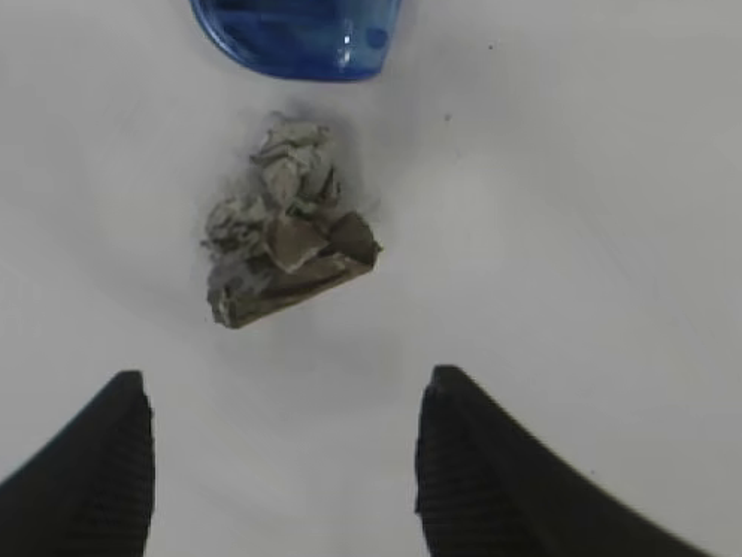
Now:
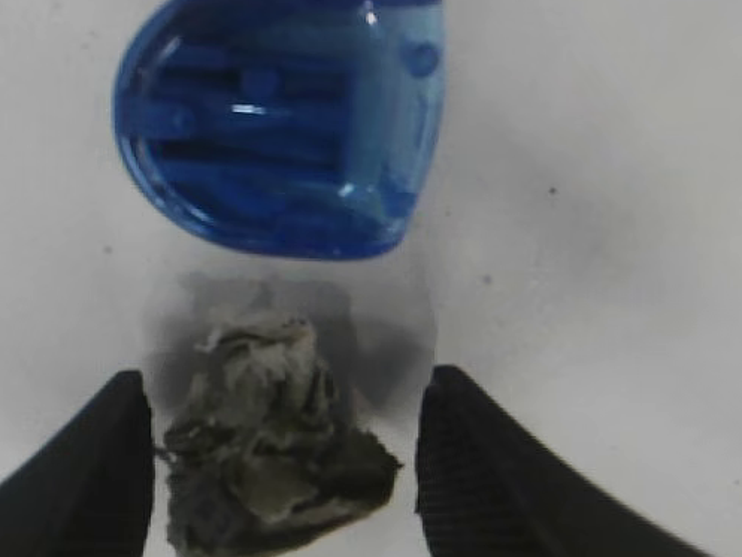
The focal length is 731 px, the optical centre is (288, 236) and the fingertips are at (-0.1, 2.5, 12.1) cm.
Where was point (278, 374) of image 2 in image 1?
[305, 166]
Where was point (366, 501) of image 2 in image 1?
[358, 262]
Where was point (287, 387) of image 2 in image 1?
[310, 178]
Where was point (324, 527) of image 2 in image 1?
[327, 281]
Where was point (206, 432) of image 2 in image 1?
[241, 224]
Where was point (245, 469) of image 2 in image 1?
[278, 227]
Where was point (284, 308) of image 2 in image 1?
[310, 120]
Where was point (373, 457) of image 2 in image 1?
[365, 229]
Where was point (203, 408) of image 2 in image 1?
[242, 206]
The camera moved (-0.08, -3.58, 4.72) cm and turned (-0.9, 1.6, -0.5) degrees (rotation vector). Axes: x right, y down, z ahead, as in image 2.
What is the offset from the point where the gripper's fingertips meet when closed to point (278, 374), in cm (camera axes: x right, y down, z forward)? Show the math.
Match in image 1: (305, 166)
Lens distortion: small
Corrected for the turn = (305, 166) rotated by (0.9, -1.6, 0.5) degrees = (285, 154)
Disparity in y = 154 − 374 = -220 px
Pixels from centre = 154 − 236 = -82 px
Depth = (focal length × move down − pixels from centre × move ahead) ÷ disparity = (731 × (-3.58) − (-82) × 4.72) ÷ (-220) = (-2616.98 − (-387.04)) ÷ (-220) = -2229.94 ÷ (-220) = 10.1 cm
Right of the camera = (x − centre x) × depth ÷ focal length = (278 − 288) × 10.1 ÷ 731 = -0.1 cm
Down from the camera = (y − centre y) × depth ÷ focal length = (374 − 236) × 10.1 ÷ 731 = 1.9 cm
From the fingertips = (right, down, depth) − fingertips = (-0.1, 1.9, 10.1) − (-0.1, 2.5, 12.1) = (0.0, -0.6, -2.0) cm
If I closed now, would that point be between the fingertips? maybe
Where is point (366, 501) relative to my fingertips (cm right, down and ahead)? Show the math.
Match in image 1: (358, 262)
Lens distortion: small
Corrected for the turn = (358, 262) rotated by (0.9, -1.6, 0.5) degrees = (337, 251)
Disparity in y = 251 − 501 = -250 px
Pixels from centre = 251 − 236 = 15 px
Depth = (focal length × move down − pixels from centre × move ahead) ÷ disparity = (731 × (-3.58) − 15 × 4.72) ÷ (-250) = (-2616.98 − 70.8) ÷ (-250) = -2687.78 ÷ (-250) = 10.8 cm
Right of the camera = (x − centre x) × depth ÷ focal length = (366 − 288) × 10.8 ÷ 731 = 1.2 cm
Down from the camera = (y − centre y) × depth ÷ focal length = (501 − 236) × 10.8 ÷ 731 = 3.9 cm
From the fingertips = (right, down, depth) − fingertips = (1.2, 3.9, 10.8) − (-0.1, 2.5, 12.1) = (1.3, 1.4, -1.3) cm
If I closed now, would that point be between the fingertips? yes
